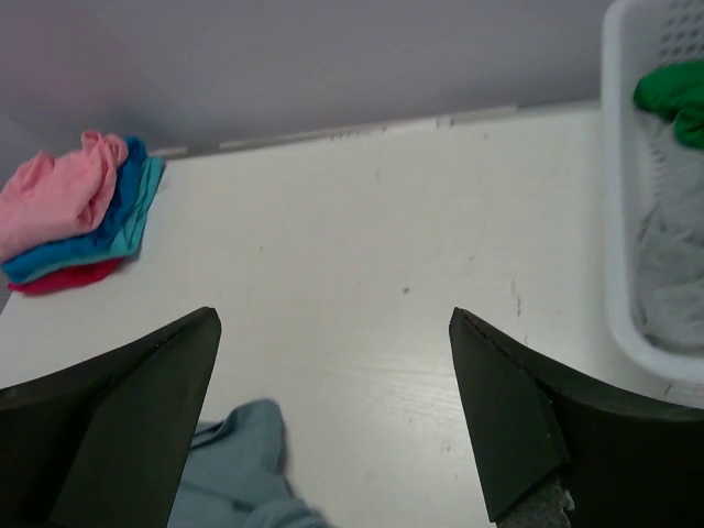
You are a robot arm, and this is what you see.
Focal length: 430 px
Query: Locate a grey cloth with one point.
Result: (671, 275)
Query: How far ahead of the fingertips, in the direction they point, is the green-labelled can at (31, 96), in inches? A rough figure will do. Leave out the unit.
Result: not in the image
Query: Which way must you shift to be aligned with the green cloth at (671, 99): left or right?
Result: right
